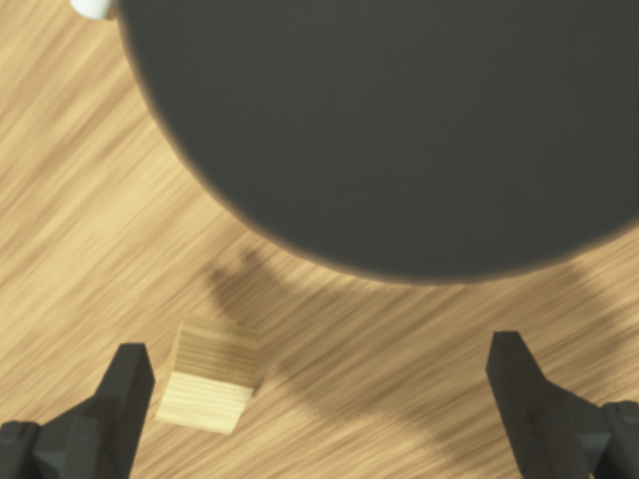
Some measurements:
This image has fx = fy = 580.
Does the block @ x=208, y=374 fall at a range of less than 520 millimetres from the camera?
Yes
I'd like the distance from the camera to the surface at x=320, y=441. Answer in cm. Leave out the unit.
30.4
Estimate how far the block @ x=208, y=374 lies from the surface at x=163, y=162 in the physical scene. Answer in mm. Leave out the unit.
83
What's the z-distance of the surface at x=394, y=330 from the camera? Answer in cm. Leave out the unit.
25.6
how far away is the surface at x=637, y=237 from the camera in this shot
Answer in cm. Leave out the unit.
22.9
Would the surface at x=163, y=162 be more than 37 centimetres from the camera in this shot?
No
